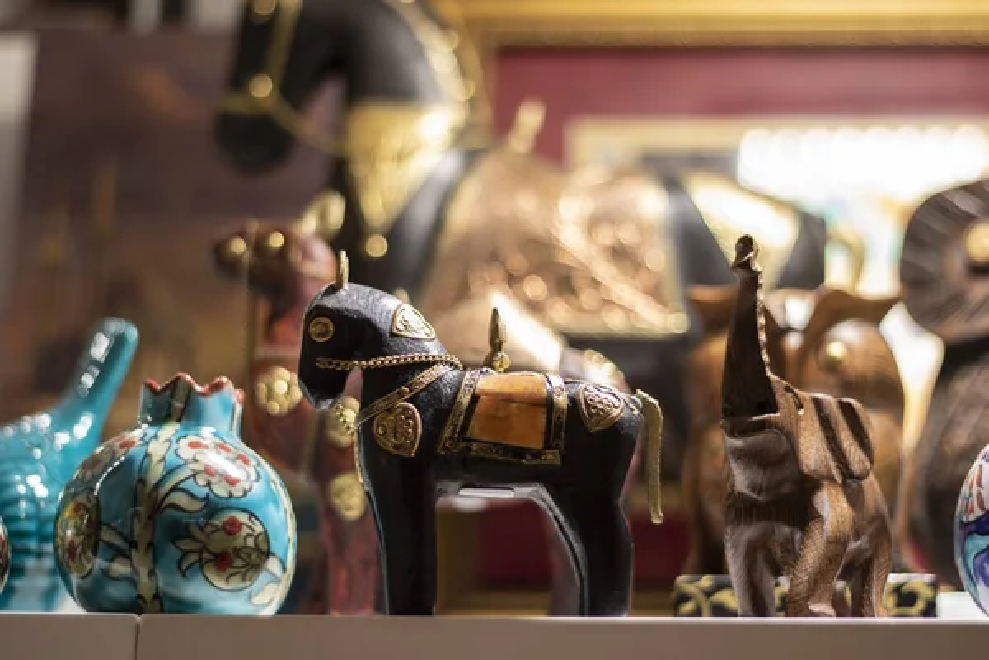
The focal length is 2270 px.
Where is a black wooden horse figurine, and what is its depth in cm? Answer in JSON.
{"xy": [477, 443], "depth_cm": 82.4}
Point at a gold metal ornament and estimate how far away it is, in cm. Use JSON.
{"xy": [496, 344], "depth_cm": 86.2}
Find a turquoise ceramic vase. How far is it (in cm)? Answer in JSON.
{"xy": [178, 513], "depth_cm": 81.1}
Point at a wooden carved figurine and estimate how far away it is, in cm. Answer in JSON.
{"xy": [287, 410], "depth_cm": 103.2}
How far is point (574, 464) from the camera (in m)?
0.827
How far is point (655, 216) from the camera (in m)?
1.346
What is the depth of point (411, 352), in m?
0.836
